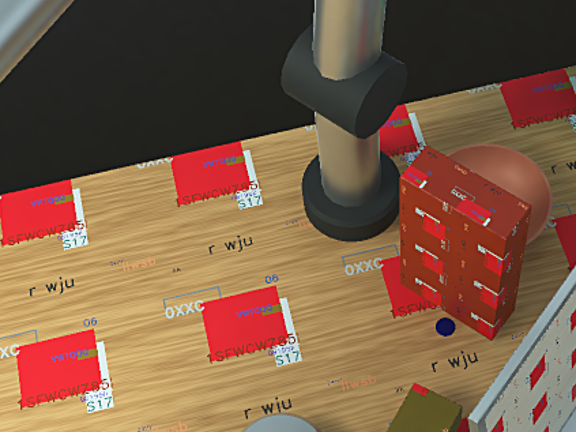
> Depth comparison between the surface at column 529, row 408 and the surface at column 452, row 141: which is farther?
the surface at column 452, row 141
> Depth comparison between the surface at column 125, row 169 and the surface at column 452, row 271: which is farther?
the surface at column 125, row 169
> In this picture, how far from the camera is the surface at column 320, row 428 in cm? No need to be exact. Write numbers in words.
one hundred eight centimetres
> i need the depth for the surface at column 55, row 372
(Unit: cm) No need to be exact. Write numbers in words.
one hundred thirteen centimetres
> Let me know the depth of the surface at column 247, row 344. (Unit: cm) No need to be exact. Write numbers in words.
one hundred thirteen centimetres
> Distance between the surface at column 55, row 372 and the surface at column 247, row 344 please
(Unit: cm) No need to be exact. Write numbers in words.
seventeen centimetres
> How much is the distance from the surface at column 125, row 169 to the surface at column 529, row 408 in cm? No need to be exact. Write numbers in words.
fifty centimetres
